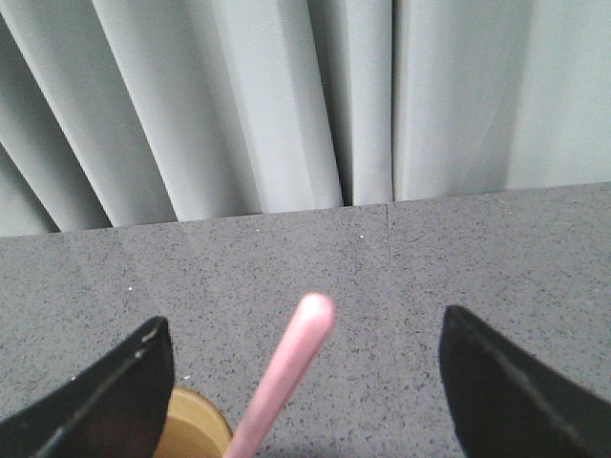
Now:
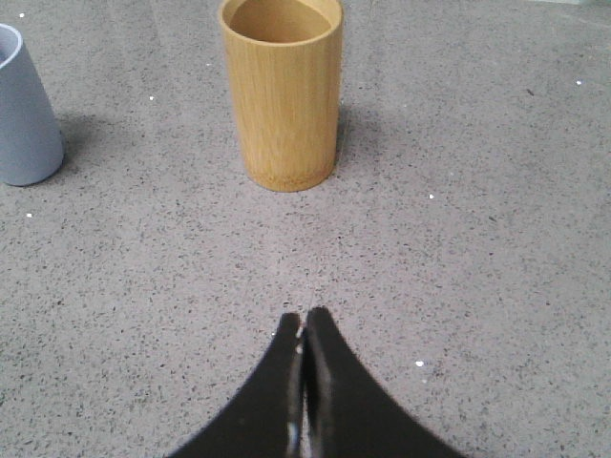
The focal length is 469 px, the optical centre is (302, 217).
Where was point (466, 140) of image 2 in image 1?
out of view
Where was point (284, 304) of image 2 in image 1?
out of view
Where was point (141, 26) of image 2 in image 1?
[104, 319]
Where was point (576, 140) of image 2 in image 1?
out of view
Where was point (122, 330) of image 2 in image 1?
out of view
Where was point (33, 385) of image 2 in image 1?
out of view
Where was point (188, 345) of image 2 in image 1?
out of view
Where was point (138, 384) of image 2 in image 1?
out of view
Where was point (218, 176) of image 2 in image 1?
out of view
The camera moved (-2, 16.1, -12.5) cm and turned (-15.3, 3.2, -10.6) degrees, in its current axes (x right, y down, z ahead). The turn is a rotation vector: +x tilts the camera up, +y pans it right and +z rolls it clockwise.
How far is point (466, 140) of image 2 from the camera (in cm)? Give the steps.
Same point in image 1: out of view, so can't triangulate
Depth by eye ~ 41.5 cm
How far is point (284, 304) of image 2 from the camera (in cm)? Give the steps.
Same point in image 1: out of view, so can't triangulate
Depth by eye ~ 31.3 cm
